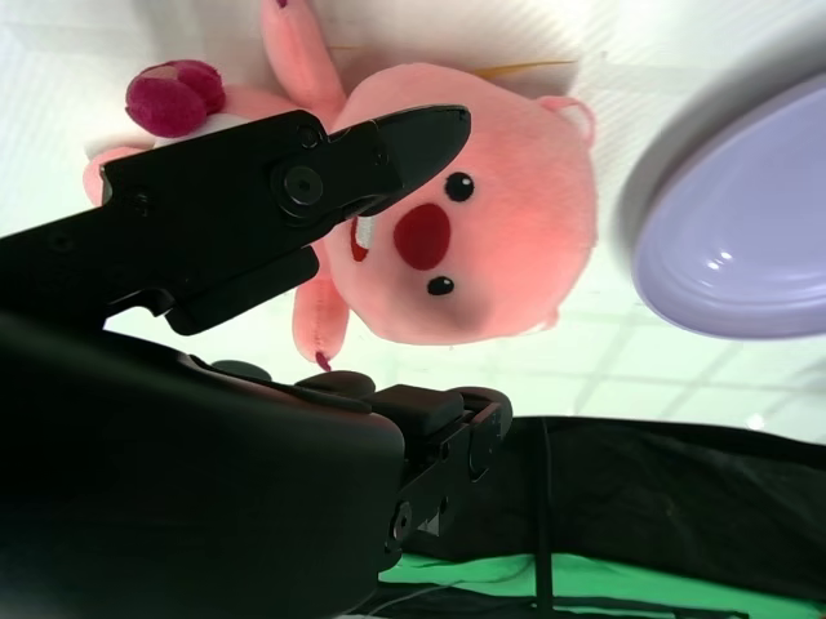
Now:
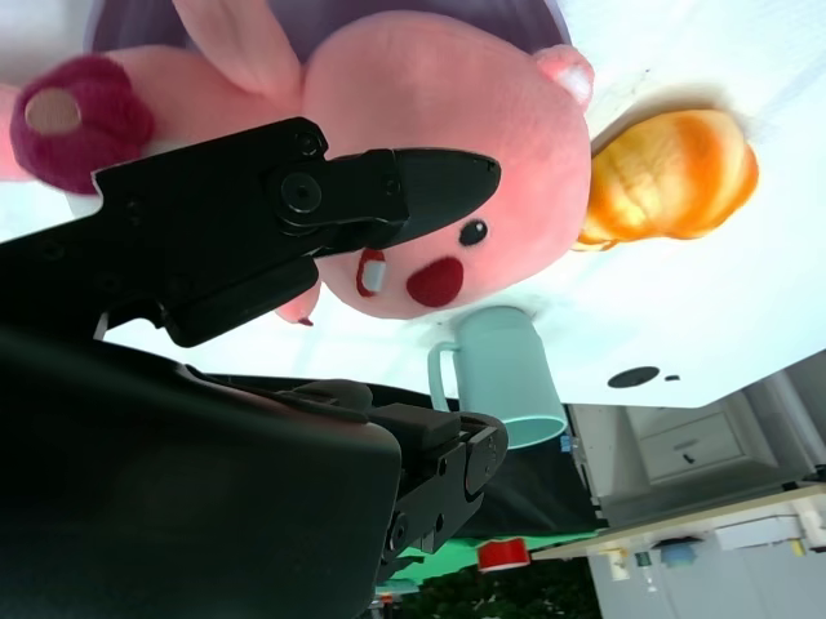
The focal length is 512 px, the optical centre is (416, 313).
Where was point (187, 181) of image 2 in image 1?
on the gripper
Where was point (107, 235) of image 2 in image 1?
on the gripper
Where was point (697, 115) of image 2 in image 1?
out of view
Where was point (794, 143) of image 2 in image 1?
out of view
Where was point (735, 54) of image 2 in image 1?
out of view
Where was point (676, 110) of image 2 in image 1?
out of view
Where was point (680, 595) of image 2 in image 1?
out of view
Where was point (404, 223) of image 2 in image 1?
on the gripper
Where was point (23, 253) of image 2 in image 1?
on the gripper
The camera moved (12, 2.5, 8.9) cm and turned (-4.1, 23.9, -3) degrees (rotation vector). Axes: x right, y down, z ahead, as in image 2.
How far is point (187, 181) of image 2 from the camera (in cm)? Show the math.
Match in image 1: it moves with the camera, so can't triangulate
Depth by eye ≈ 7.4 cm
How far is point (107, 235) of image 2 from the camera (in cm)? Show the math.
Match in image 1: it moves with the camera, so can't triangulate
Depth by eye ≈ 6.8 cm
